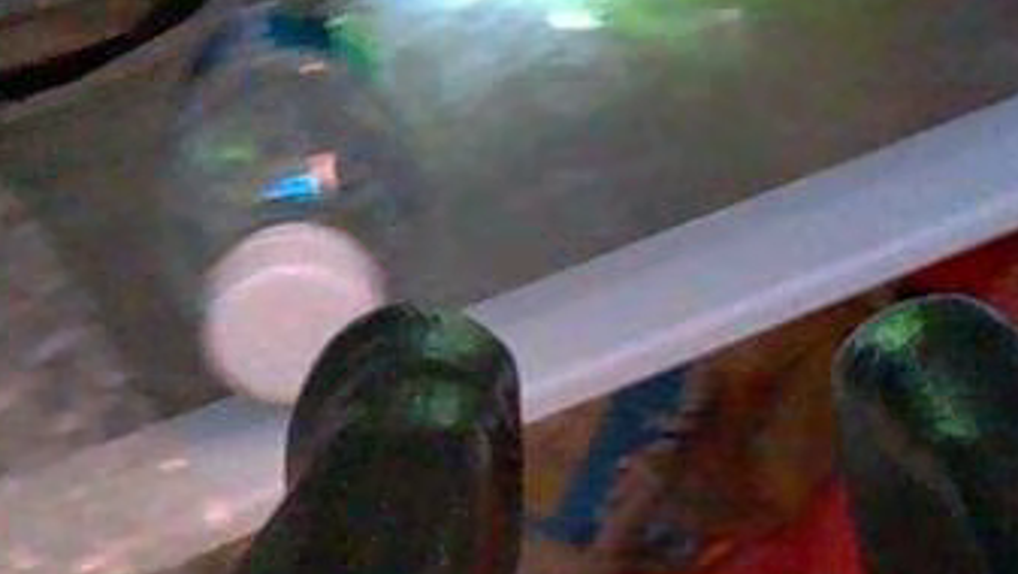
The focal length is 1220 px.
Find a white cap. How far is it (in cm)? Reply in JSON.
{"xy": [297, 279], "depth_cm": 20.4}
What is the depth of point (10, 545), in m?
0.17
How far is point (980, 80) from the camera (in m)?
0.31
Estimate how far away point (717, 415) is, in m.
0.38
